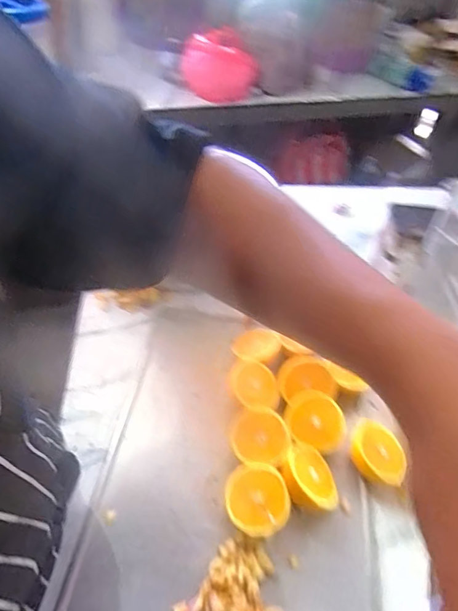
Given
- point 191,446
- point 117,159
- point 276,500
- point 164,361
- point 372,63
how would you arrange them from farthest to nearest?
1. point 372,63
2. point 164,361
3. point 191,446
4. point 276,500
5. point 117,159

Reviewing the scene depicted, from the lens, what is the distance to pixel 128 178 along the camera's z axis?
260mm

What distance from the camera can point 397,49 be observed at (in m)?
1.911

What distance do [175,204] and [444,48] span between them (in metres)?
2.052

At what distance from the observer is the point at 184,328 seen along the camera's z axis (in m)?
0.727

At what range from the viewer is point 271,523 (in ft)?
1.619

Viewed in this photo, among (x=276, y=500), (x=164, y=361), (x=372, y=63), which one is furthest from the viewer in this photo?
(x=372, y=63)

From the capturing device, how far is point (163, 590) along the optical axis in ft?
1.540

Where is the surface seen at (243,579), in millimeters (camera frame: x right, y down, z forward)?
(15, 291, 471)

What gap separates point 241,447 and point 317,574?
159 mm

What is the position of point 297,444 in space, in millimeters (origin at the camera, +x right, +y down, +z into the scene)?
(86, 176, 561)

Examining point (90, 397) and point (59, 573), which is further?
point (90, 397)

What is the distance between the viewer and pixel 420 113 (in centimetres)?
176.2

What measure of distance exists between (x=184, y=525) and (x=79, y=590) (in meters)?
0.124

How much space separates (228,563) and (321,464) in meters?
0.157

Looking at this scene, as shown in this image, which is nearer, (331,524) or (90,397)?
(331,524)

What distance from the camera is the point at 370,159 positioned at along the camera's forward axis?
216.2 cm

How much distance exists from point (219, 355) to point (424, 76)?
64.94 inches

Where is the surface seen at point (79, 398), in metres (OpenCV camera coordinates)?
(-0.210, 0.130, 0.621)

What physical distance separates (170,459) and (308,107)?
1431 mm

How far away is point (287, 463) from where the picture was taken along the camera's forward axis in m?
0.529

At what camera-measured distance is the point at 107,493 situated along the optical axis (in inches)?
21.07

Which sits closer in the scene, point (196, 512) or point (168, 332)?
point (196, 512)
